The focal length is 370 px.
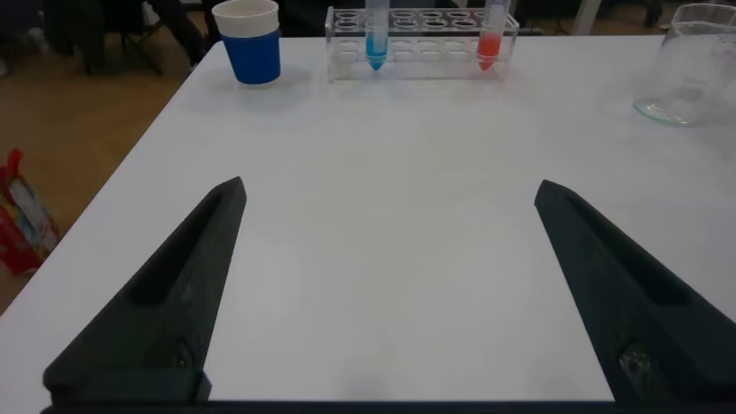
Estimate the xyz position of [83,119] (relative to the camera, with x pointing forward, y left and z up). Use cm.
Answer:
(182.5, 138.1, 43.0)

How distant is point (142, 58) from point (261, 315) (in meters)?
2.691

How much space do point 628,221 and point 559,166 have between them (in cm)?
8.0

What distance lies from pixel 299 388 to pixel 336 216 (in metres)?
0.139

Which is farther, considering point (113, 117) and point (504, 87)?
point (113, 117)

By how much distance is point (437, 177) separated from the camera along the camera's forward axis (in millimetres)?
349

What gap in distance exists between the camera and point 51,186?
146.3 centimetres

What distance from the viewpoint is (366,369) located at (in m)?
0.222

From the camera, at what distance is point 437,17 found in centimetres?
49.6

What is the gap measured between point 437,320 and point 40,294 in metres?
0.278

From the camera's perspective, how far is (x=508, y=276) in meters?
0.269

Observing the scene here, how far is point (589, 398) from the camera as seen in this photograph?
209mm

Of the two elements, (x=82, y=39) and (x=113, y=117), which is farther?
(x=82, y=39)

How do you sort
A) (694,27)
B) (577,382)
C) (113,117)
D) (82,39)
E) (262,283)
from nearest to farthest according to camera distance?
(577,382)
(262,283)
(694,27)
(113,117)
(82,39)

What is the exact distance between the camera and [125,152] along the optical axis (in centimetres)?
162.3

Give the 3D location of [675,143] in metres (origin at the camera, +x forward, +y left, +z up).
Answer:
(0.389, -0.333, 0.066)

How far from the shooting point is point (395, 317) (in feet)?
0.807
